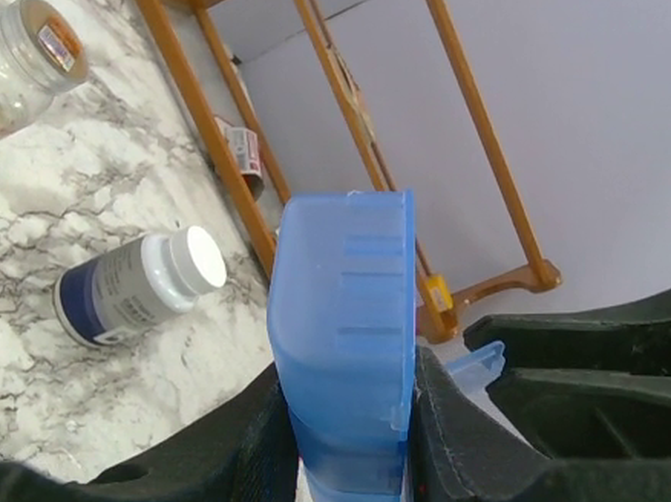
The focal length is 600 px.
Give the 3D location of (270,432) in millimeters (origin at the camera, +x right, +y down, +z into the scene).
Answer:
(-11, 30, 100)

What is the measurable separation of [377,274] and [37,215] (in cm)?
32.8

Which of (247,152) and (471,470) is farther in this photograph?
(247,152)

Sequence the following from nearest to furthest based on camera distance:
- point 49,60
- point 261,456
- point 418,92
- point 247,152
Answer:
1. point 261,456
2. point 49,60
3. point 247,152
4. point 418,92

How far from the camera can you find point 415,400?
0.105m

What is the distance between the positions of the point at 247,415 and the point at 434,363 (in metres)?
0.046

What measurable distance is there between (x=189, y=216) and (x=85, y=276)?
21.9 cm

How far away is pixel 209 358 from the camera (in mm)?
486

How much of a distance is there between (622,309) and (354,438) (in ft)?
0.540

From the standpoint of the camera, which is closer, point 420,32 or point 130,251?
point 130,251

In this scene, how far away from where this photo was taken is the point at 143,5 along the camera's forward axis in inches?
24.55

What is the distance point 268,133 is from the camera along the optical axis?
94.9 cm

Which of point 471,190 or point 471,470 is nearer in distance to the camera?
point 471,470

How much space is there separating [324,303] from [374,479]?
0.153 feet

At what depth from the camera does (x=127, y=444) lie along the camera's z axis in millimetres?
355

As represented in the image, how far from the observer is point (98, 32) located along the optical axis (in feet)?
1.775

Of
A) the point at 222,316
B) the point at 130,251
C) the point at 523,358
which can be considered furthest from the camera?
the point at 222,316

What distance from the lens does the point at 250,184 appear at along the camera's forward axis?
2.194 feet

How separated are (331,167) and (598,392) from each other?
29.85 inches

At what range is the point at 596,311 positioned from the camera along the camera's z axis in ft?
0.750

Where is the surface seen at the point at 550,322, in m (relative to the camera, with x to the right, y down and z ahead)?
(0.078, 0.026, 0.212)

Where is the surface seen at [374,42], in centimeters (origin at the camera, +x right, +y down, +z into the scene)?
(6.0, -31.6, 92.5)

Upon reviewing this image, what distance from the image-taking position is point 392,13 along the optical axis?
0.922 metres
